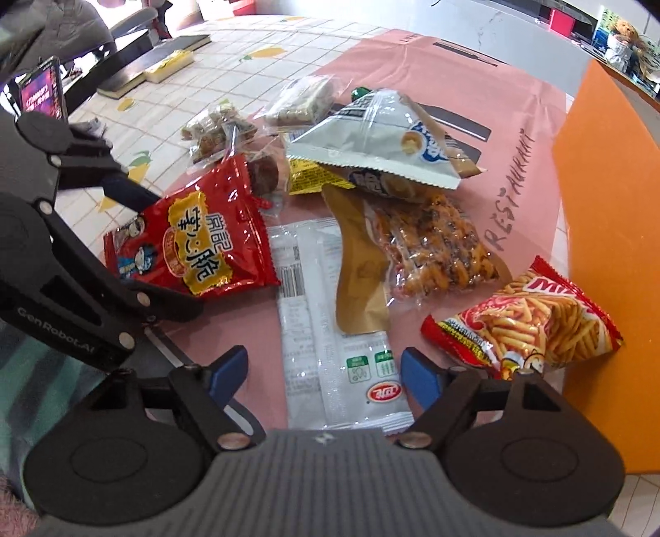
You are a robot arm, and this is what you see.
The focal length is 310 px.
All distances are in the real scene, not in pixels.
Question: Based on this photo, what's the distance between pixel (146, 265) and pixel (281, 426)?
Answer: 4.9 inches.

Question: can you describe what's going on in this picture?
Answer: a black gripper with blue pads is positioned over a pile of packaged snacks on a pink mat. the packets include red, white and clear ones, and the mat lies on a table with a white grid-patterned cover. a big orange panel stands on the right, and another black robotic arm or gripper reaches in from the left.

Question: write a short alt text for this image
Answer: a black gripper facing a pile of assorted snack packets on a pink mat.

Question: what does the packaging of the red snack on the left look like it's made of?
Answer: it looks like shiny, crinkly plastic film.

